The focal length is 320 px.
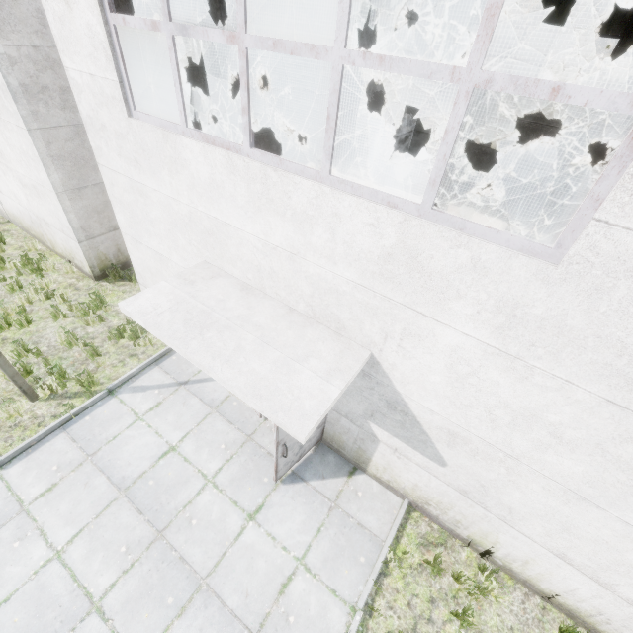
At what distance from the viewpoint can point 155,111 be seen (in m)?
5.93

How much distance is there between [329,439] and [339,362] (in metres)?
2.77

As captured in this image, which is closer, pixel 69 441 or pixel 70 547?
pixel 70 547

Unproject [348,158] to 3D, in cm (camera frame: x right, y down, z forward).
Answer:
(128, -627, 1259)

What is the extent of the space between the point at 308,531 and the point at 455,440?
294cm

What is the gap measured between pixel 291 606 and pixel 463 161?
18.8 metres

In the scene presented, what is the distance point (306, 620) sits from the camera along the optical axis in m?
4.42

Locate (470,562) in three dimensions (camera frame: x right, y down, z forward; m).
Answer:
(2.48, 3.97, 5.11)

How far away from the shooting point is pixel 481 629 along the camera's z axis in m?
4.53

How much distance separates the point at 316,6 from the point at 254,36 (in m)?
7.17

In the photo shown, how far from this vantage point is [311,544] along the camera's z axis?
5078mm

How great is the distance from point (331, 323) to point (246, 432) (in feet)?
11.2

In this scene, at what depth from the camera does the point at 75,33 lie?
424 cm

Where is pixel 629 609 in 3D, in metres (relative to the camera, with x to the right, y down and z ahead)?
(3.89, 3.64, 3.93)

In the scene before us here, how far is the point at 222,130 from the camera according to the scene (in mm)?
7277

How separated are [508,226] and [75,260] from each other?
17.4 metres

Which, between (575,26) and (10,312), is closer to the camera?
(10,312)

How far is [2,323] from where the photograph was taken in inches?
298

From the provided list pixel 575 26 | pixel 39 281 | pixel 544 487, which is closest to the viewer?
pixel 544 487

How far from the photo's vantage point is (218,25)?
20.2 ft

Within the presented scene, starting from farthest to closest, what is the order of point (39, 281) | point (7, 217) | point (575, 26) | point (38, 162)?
point (575, 26)
point (7, 217)
point (39, 281)
point (38, 162)

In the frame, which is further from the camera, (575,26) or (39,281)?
(575,26)

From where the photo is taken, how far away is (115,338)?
305 inches
